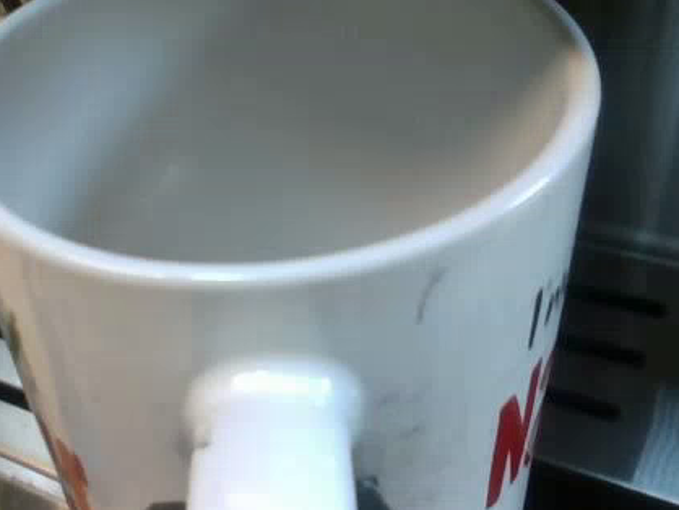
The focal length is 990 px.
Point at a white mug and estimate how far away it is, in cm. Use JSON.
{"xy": [265, 179], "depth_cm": 16.9}
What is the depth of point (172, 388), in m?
0.105
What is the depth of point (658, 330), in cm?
20.9
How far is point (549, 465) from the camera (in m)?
0.190
